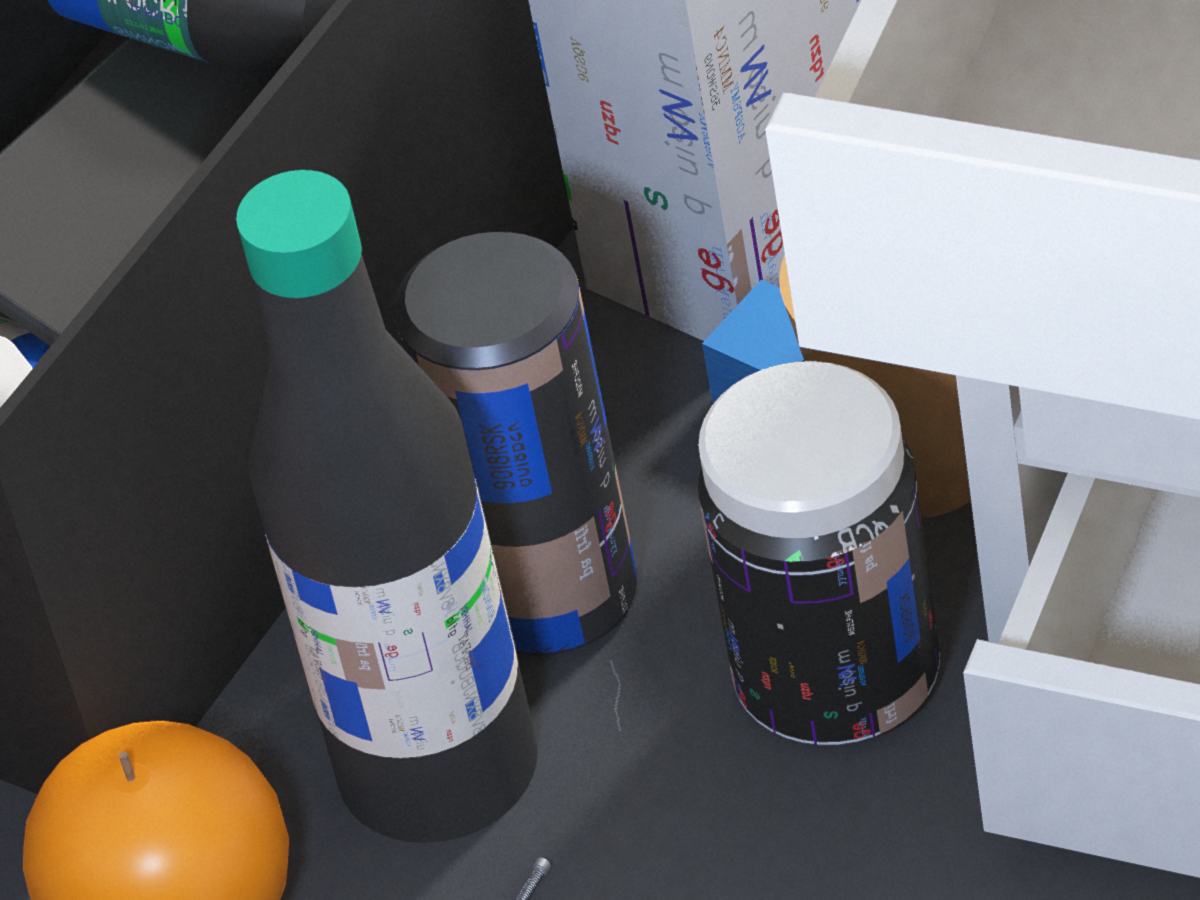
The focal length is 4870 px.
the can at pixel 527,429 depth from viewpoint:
1.4 m
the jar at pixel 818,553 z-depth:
1.4 m
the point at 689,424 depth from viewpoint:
1.5 m
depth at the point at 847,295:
1.1 m
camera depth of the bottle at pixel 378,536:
1.3 m
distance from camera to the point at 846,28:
1.5 m
